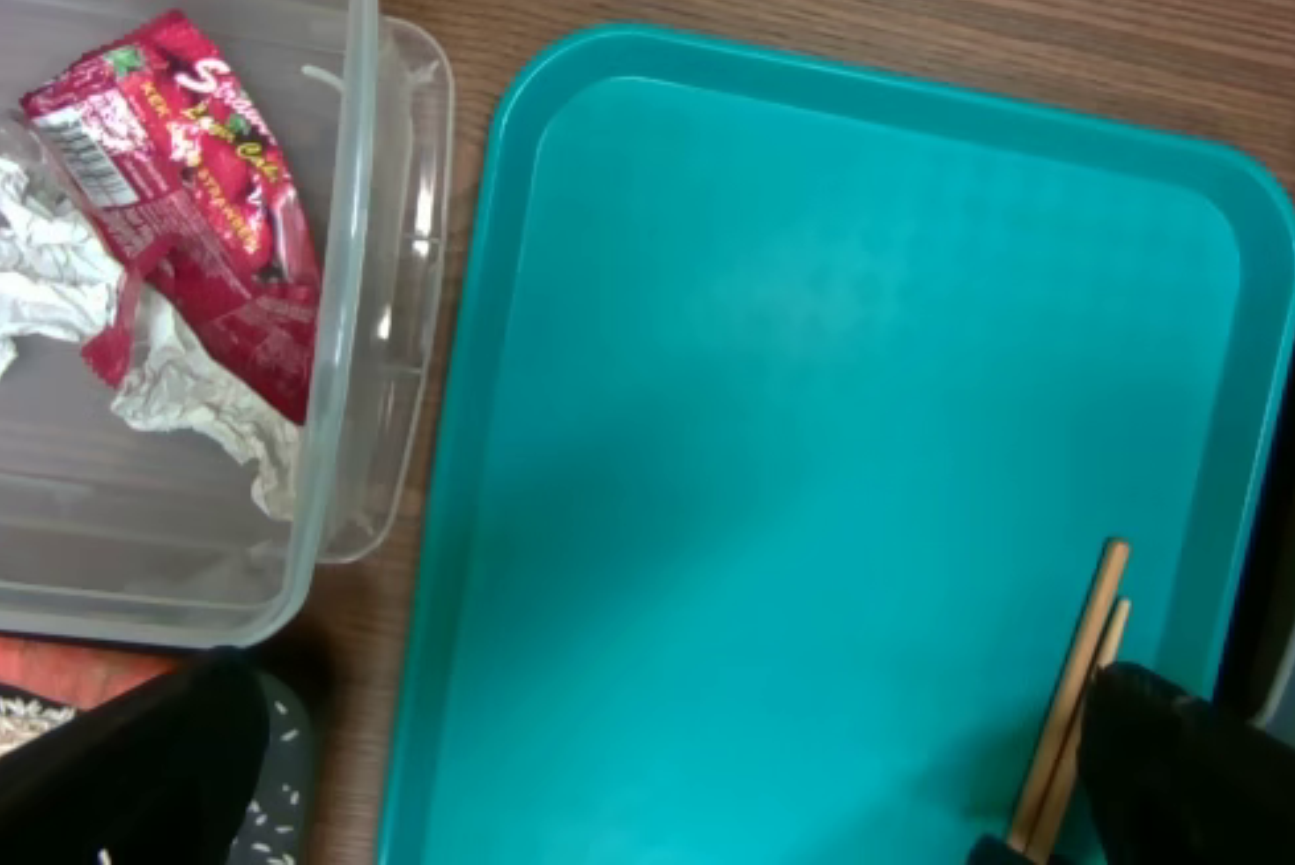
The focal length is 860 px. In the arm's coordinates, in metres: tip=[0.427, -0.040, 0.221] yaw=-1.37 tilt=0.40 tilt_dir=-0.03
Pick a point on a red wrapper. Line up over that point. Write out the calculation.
Red wrapper: at (149, 123)
Spot straight below the gripper: (616, 443)
Gap right in the picture ≈ -0.149 m
Gap up in the picture ≈ 0.106 m
Picture right, in the arm's axes = (cos(yaw), sin(yaw)) = (cos(-1.37), sin(-1.37)) = (0.199, -0.980)
Picture up, in the arm's axes = (-sin(yaw), cos(yaw)) = (0.980, 0.199)
Move = gap right × picture right + gap up × picture up = -0.149 × (0.199, -0.980) + 0.106 × (0.980, 0.199) = (0.074, 0.167) m
Target = tip + move = (0.427, -0.040) + (0.074, 0.167) = (0.501, 0.127) m
Distance to move = √(0.074² + 0.167²) = 0.183 m
Lined up already (within 0.02 m)? 0.183 ≥ 0.02, so no
